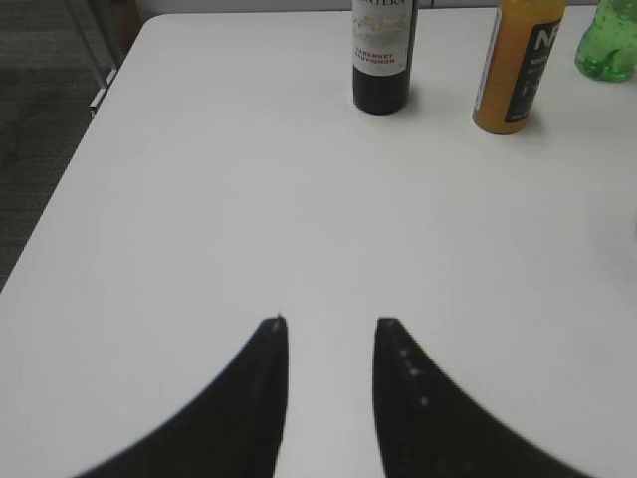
Q1. Is a dark floor in the frame? Answer yes or no.
A1. Yes.

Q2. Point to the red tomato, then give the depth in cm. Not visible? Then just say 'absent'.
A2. absent

